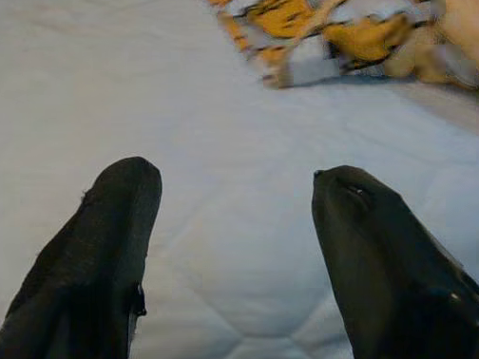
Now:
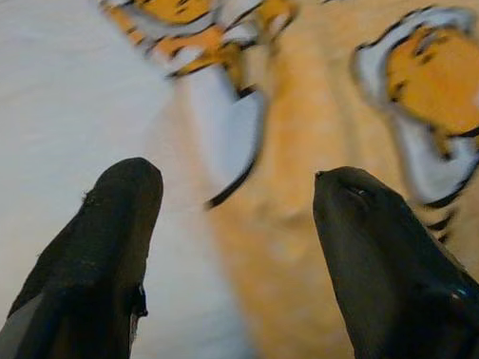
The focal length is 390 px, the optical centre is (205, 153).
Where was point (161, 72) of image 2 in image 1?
[258, 75]
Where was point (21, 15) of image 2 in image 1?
[151, 16]
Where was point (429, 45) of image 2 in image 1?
out of view
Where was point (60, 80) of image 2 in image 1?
[172, 70]
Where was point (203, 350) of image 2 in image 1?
[244, 305]
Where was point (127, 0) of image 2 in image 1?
[241, 13]
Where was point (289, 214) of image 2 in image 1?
hidden
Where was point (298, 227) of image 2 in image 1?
hidden
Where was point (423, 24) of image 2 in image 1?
out of view
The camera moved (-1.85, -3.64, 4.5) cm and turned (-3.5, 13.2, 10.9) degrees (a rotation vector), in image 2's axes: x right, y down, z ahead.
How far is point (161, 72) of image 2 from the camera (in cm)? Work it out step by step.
Same point in image 1: (258, 75)
Lens distortion: small
Corrected for the turn = (258, 75) rotated by (3.5, -13.2, -10.9) degrees = (150, 50)
Disparity in y = 50 − 72 = -22 px
Pixels from centre = 50 − 153 = -103 px
Depth = (focal length × move down − pixels from centre × move ahead) ÷ disparity = (390 × (-3.64) − (-103) × 4.5) ÷ (-22) = (-1419.6 − (-463.5)) ÷ (-22) = -956.1 ÷ (-22) = 43.5 cm
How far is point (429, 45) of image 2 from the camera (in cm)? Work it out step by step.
Same point in image 1: out of view, so can't triangulate
Estimated depth ≈ 39.2 cm
